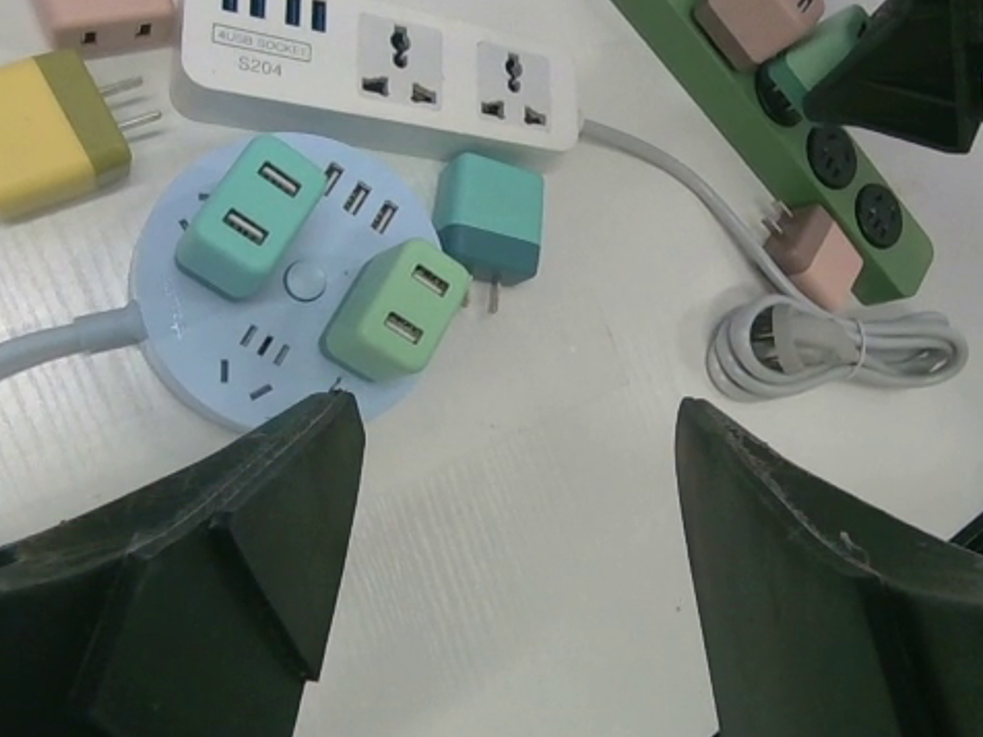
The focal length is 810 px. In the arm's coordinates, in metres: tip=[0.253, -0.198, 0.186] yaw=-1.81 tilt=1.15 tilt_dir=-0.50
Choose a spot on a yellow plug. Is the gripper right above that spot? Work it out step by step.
Yellow plug: pixel (38, 137)
Going straight down, the gripper lands at: (298, 436)
Error right in the picture ~ -0.093 m
Error up in the picture ~ 0.089 m
Picture right, in the arm's axes = (cos(yaw), sin(yaw)) = (cos(-1.81), sin(-1.81)) = (-0.237, -0.972)
Picture up, in the arm's axes = (-sin(yaw), cos(yaw)) = (0.972, -0.237)
Move = error right * picture right + error up * picture up = -0.093 * (-0.237, -0.972) + 0.089 * (0.972, -0.237) = (0.109, 0.069) m
Goal = tip + move = (0.253, -0.198) + (0.109, 0.069) = (0.362, -0.129) m
Distance to move = sqrt(0.109**2 + 0.069**2) = 0.129 m
Lined up (within 0.02 m)? 0.129 >= 0.02, so no
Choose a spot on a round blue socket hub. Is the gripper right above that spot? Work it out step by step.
Round blue socket hub: pixel (238, 362)
Going straight down, the gripper lands at: (298, 436)
Error right in the picture ~ -0.028 m
Error up in the picture ~ 0.023 m
Picture right, in the arm's axes = (cos(yaw), sin(yaw)) = (cos(-1.81), sin(-1.81)) = (-0.237, -0.972)
Picture up, in the arm's axes = (-sin(yaw), cos(yaw)) = (0.972, -0.237)
Move = error right * picture right + error up * picture up = -0.028 * (-0.237, -0.972) + 0.023 * (0.972, -0.237) = (0.029, 0.022) m
Goal = tip + move = (0.253, -0.198) + (0.029, 0.022) = (0.282, -0.176) m
Distance to move = sqrt(0.029**2 + 0.022**2) = 0.036 m
Lined up (within 0.02 m)? 0.036 >= 0.02, so no
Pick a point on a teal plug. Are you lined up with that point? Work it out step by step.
Teal plug: pixel (234, 244)
Going straight down, the gripper lands at: (298, 436)
Error right in the picture ~ -0.038 m
Error up in the picture ~ 0.050 m
Picture right, in the arm's axes = (cos(yaw), sin(yaw)) = (cos(-1.81), sin(-1.81)) = (-0.237, -0.972)
Picture up, in the arm's axes = (-sin(yaw), cos(yaw)) = (0.972, -0.237)
Move = error right * picture right + error up * picture up = -0.038 * (-0.237, -0.972) + 0.050 * (0.972, -0.237) = (0.058, 0.025) m
Goal = tip + move = (0.253, -0.198) + (0.058, 0.025) = (0.311, -0.173) m
Distance to move = sqrt(0.058**2 + 0.025**2) = 0.063 m
Lined up (within 0.02 m)? 0.063 >= 0.02, so no
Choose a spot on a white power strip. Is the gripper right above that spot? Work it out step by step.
White power strip: pixel (279, 52)
Going straight down, the gripper lands at: (298, 436)
Error right in the picture ~ -0.023 m
Error up in the picture ~ 0.133 m
Picture right, in the arm's axes = (cos(yaw), sin(yaw)) = (cos(-1.81), sin(-1.81)) = (-0.237, -0.972)
Picture up, in the arm's axes = (-sin(yaw), cos(yaw)) = (0.972, -0.237)
Move = error right * picture right + error up * picture up = -0.023 * (-0.237, -0.972) + 0.133 * (0.972, -0.237) = (0.135, -0.009) m
Goal = tip + move = (0.253, -0.198) + (0.135, -0.009) = (0.388, -0.207) m
Distance to move = sqrt(0.135**2 + (-0.009)**2) = 0.135 m
Lined up (within 0.02 m)? 0.135 >= 0.02, so no
